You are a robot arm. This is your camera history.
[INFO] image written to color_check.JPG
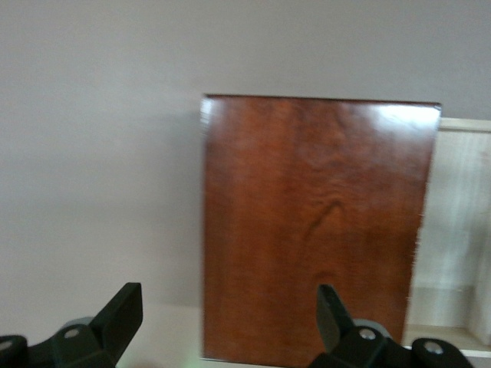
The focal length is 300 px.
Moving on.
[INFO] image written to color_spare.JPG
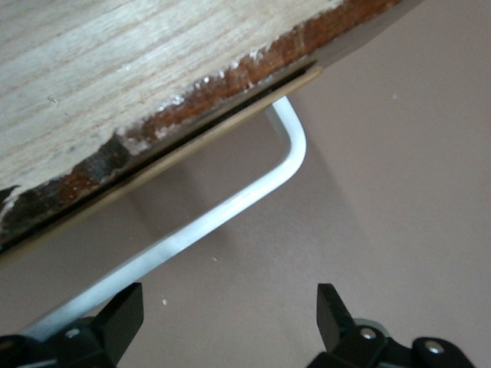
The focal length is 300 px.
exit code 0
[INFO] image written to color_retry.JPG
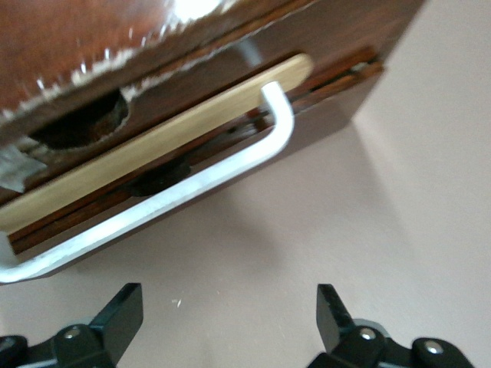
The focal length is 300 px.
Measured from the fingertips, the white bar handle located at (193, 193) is 66 millimeters away.
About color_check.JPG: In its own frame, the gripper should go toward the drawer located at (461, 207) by 316 millimeters right and 11 millimeters up.
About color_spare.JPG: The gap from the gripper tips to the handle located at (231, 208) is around 60 millimeters.
